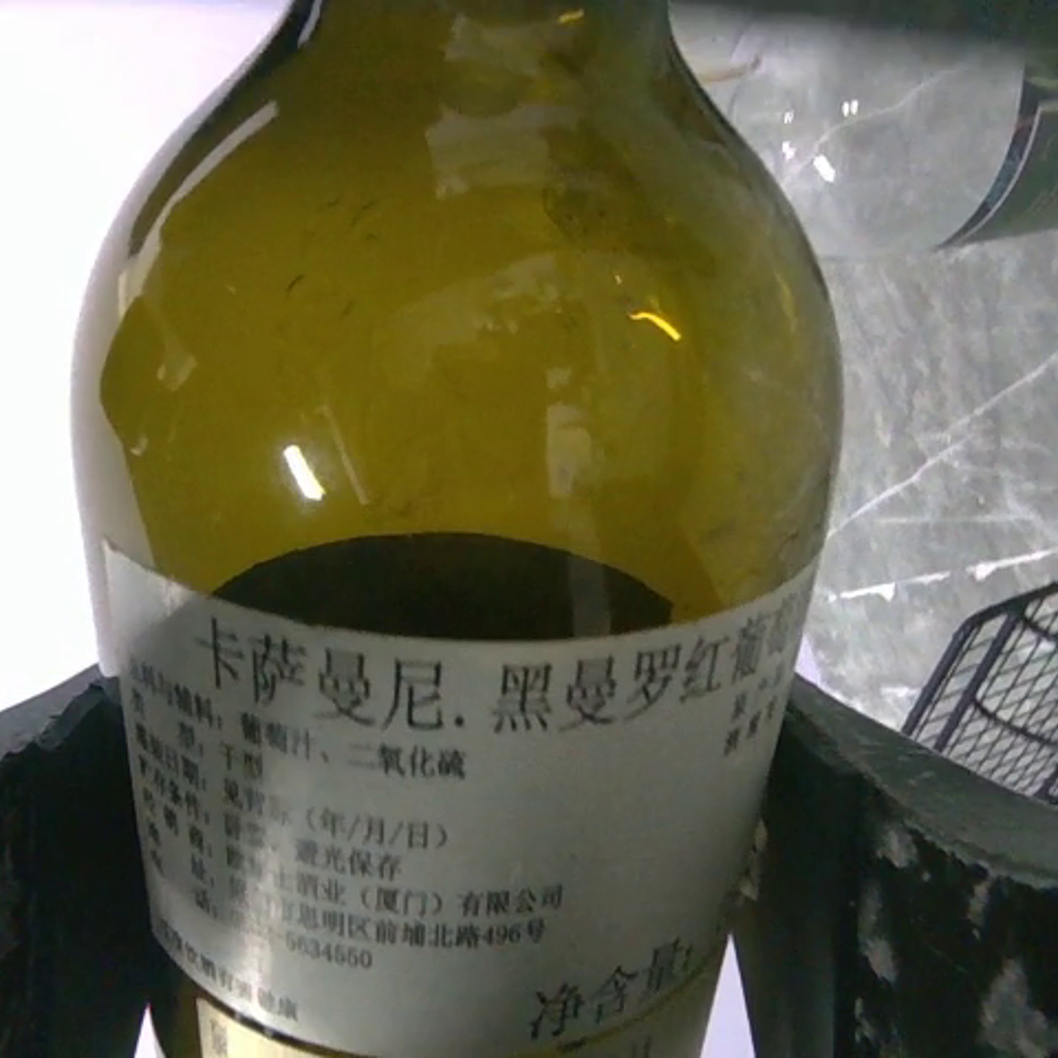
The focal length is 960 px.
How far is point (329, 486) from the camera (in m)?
0.069
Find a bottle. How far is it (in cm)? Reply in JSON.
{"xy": [457, 373], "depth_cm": 6.7}
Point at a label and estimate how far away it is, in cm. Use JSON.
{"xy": [444, 814], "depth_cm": 7.5}
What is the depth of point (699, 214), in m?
0.073
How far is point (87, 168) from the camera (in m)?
0.562
